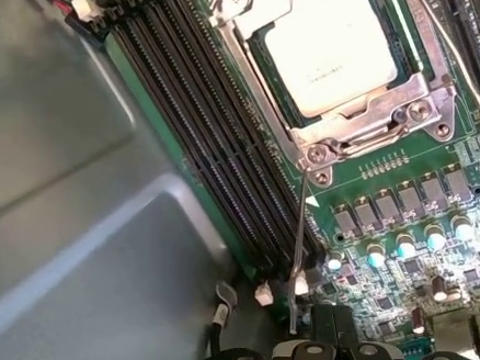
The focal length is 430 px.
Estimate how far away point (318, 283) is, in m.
0.21
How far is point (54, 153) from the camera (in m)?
0.15
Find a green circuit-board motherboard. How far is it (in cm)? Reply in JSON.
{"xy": [473, 181], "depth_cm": 18.6}
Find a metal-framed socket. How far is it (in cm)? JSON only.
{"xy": [327, 139], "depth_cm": 18.6}
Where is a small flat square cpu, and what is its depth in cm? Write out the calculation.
Pixel: (333, 49)
Opposite edges: (276, 69), (379, 23)
Apparent span = sqrt((379 - 276)**2 + (69 - 23)**2) = 113 px
Actual span ~ 4.3 cm
Distance from the camera = focal length * actual span / apparent span = 430 * 4.3 / 113 = 16.4 cm
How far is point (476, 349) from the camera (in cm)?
19.6
